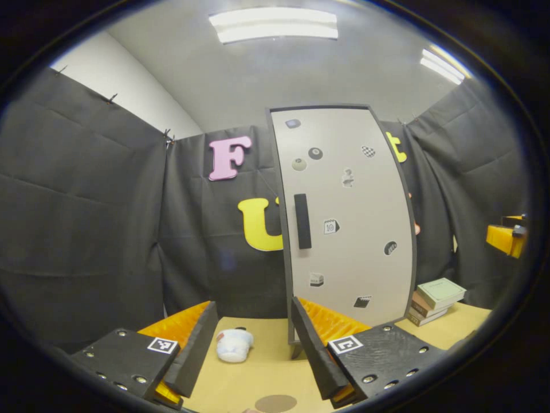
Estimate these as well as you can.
Is the gap between the camera and the spot at (x=306, y=341) smaller than 0.036 metres? True or false?
false
Is the gap between the camera and the tall grey cabinet @ (x=346, y=218) smaller than 0.2 metres? True or false?
false
Is the gap between the camera and the spot at (x=318, y=189) smaller than 0.7 metres? True or false?
true
Is the gap between the camera and the spot at (x=274, y=221) smaller than 0.65 metres? True or false?
false
Is the gap between the camera and the small white container @ (x=234, y=346) smaller than 0.8 metres? True or false?
true
